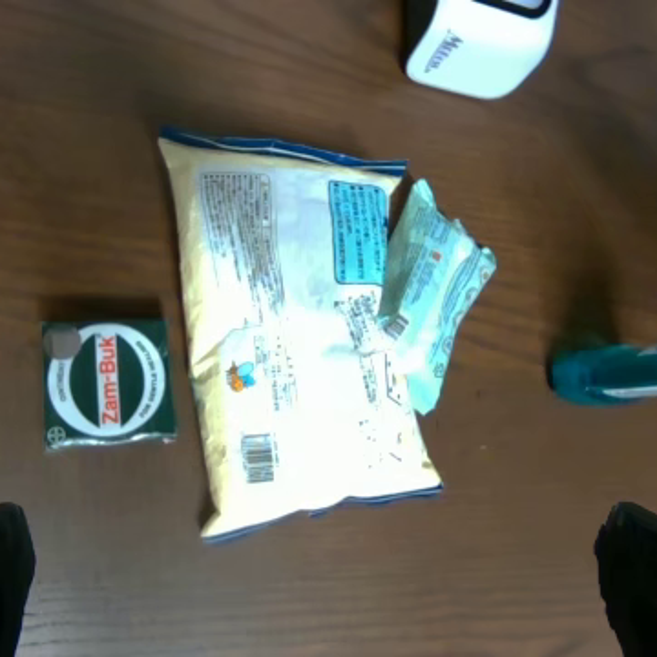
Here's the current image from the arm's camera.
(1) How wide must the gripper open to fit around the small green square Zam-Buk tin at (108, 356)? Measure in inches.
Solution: 2.3 inches
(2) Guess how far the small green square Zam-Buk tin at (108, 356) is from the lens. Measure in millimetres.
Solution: 294 millimetres
